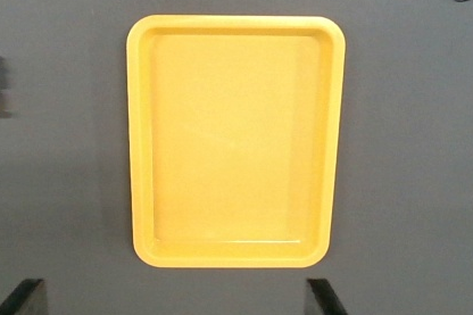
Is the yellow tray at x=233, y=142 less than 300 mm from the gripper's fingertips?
no
